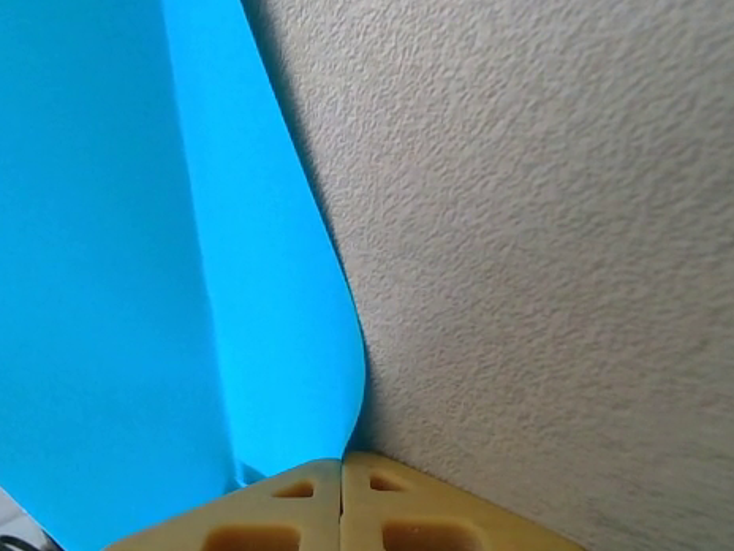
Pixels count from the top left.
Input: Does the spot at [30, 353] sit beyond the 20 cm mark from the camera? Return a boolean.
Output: False
